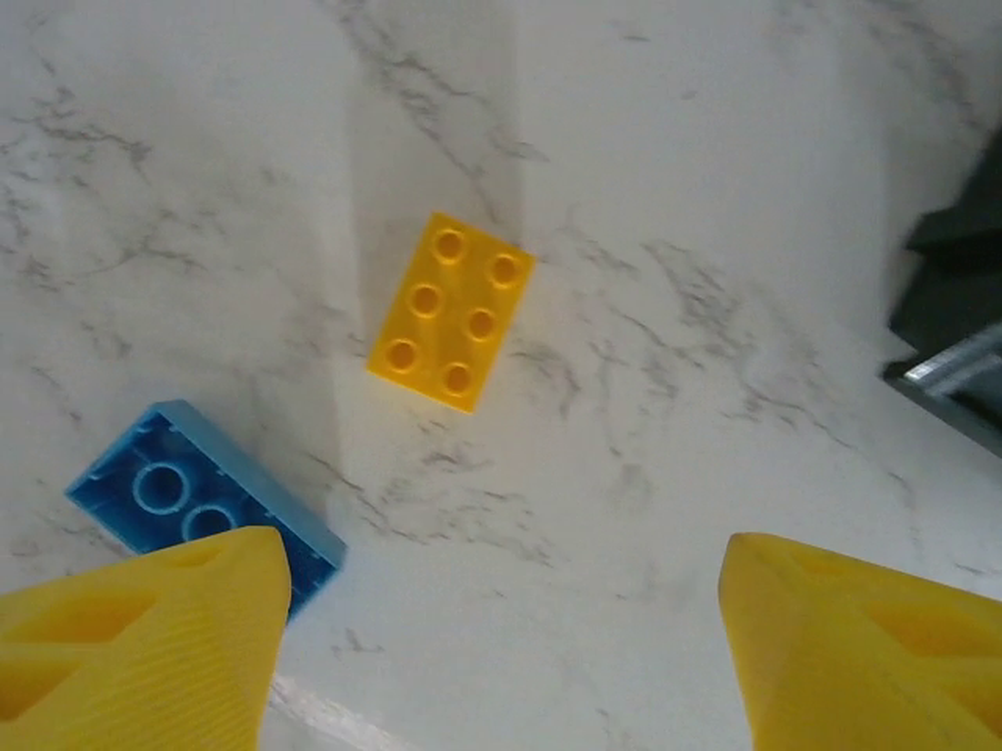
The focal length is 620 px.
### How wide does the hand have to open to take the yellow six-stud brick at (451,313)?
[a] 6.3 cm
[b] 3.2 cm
b

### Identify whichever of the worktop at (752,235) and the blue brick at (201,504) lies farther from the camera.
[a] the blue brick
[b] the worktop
b

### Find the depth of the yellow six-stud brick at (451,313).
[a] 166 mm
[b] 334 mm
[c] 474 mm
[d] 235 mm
a

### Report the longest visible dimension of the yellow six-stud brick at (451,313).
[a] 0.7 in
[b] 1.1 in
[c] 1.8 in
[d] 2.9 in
c

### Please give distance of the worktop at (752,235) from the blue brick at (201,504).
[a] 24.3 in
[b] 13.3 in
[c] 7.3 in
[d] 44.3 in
c

